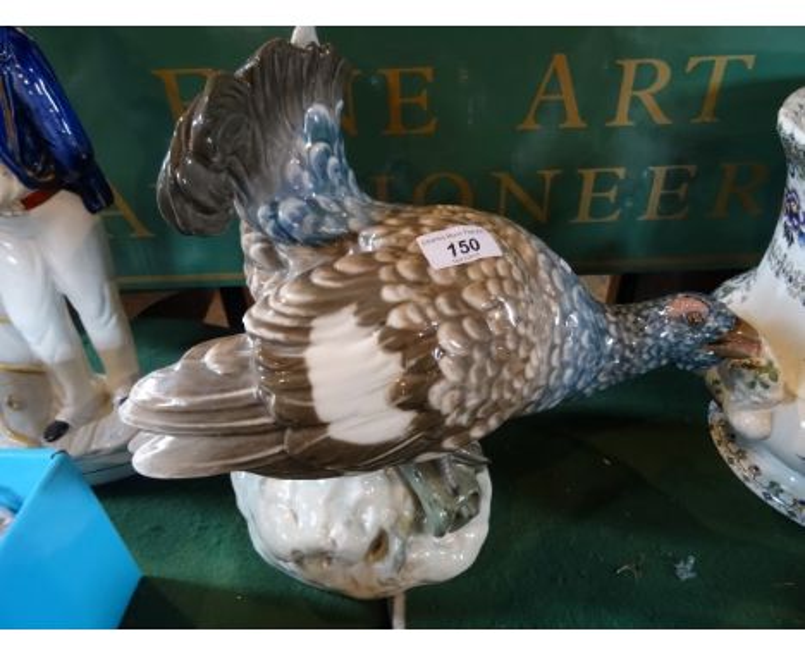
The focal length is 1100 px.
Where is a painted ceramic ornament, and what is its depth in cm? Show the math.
Pixel: (368, 341)
Endpoints: (172, 140), (487, 511)
Size in pixels = sqrt((487 - 172)^2 + (511 - 140)^2) = 487 px
Actual size ≈ 24.5 cm
Distance from the camera = focal length * actual size / size in pixels = 1100 * 24.5 / 487 = 55.3 cm
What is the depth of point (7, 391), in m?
0.770
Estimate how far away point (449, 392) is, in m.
0.534
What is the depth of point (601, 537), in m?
0.734
